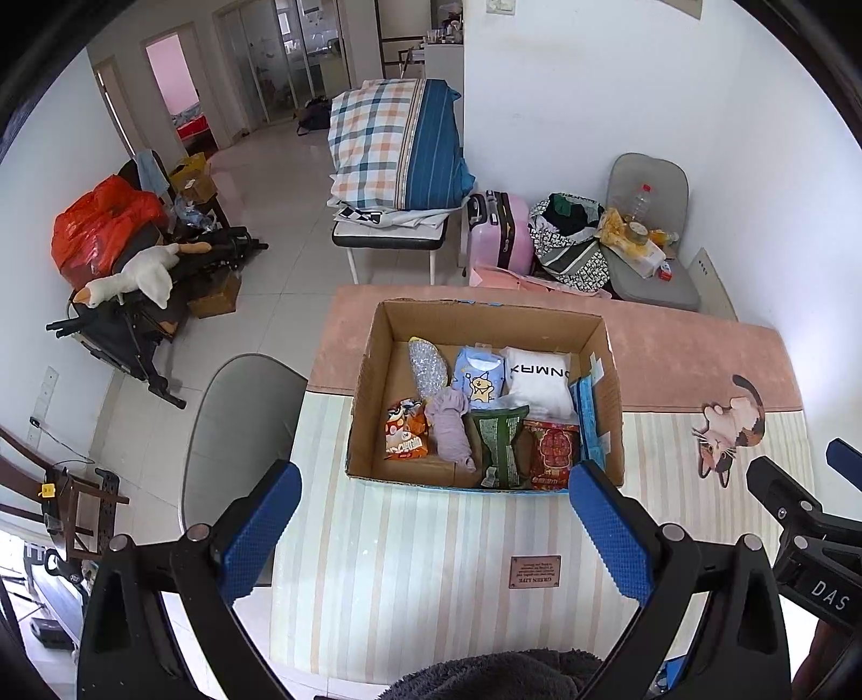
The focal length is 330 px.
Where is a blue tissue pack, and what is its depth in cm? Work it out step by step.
Position in the image: (477, 375)
Opposite edges: (476, 404), (484, 349)
Apparent size = sqrt((484 - 476)^2 + (404 - 349)^2) = 56 px
Physical size ≈ 8.3 cm
Distance from the camera = focal length * physical size / apparent size = 330 * 8.3 / 56 = 48.9 cm
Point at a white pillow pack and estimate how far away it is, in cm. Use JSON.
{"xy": [539, 377], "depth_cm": 44.3}
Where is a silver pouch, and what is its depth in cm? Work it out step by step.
Position in the image: (427, 366)
Opposite edges: (411, 370), (445, 361)
Apparent size = sqrt((445 - 411)^2 + (370 - 361)^2) = 35 px
Physical size ≈ 5.1 cm
Distance from the camera = focal length * physical size / apparent size = 330 * 5.1 / 35 = 48.1 cm
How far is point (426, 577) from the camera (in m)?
0.379
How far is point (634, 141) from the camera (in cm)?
81.8
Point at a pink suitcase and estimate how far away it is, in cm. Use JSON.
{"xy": [496, 232], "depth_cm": 103.0}
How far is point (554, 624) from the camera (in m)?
0.331
